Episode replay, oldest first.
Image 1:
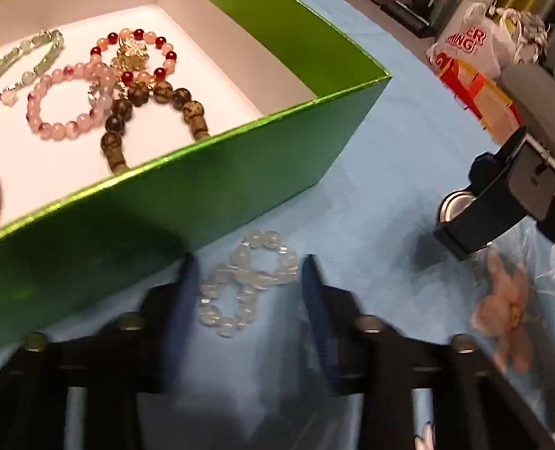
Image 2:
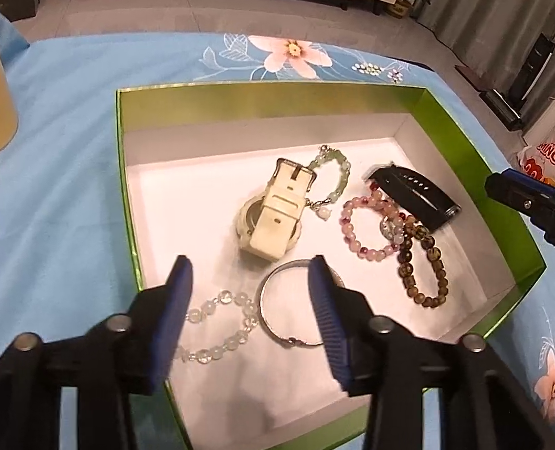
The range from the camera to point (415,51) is 168 centimetres.
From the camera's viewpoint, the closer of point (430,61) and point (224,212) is point (224,212).
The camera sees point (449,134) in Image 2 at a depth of 26 centimetres.
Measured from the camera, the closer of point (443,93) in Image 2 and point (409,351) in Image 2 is point (409,351) in Image 2.
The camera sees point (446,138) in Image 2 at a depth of 27 centimetres.
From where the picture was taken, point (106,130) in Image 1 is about 14 centimetres away.
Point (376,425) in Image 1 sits 5 centimetres from the camera.
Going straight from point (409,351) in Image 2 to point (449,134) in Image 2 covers 25 centimetres.
